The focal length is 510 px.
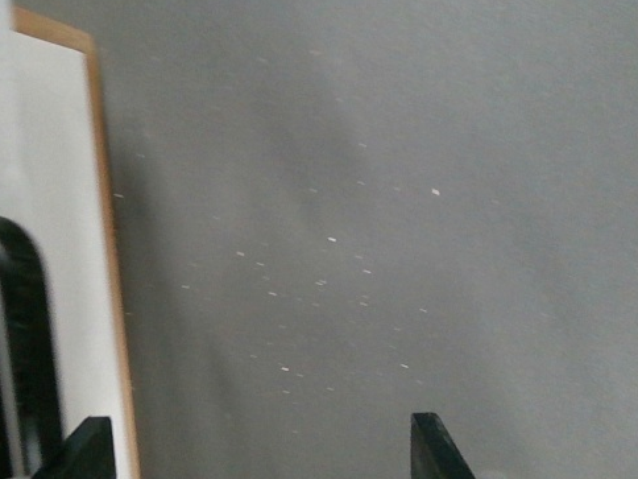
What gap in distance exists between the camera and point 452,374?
0.278 metres

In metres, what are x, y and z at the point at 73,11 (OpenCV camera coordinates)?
(-0.144, -0.134, 0.295)

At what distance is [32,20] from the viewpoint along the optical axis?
25.2 cm

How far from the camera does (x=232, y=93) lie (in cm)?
28.1

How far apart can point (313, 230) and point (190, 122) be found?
0.093 meters

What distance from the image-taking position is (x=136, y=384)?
32.5 cm

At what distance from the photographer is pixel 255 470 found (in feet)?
1.034

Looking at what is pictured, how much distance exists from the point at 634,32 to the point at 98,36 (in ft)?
0.909

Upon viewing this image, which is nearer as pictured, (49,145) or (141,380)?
(49,145)

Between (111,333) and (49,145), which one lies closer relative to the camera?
(49,145)

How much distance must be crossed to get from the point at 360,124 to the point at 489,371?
0.483ft

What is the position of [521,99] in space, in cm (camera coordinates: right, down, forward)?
(9.7, -6.7, 25.0)

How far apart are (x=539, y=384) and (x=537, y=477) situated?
0.175 ft

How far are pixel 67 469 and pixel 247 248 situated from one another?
0.184 metres

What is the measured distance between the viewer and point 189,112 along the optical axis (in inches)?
11.37

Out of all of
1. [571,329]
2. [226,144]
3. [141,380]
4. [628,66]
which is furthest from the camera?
[141,380]

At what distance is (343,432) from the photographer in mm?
298

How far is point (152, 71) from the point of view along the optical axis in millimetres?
290

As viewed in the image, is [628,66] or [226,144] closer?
[628,66]

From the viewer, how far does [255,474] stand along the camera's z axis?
31.6cm

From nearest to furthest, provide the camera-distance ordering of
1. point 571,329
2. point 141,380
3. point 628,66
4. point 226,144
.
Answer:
point 628,66, point 571,329, point 226,144, point 141,380

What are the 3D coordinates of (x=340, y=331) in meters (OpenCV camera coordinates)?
(0.012, 0.052, 0.289)

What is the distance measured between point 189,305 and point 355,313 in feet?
0.334
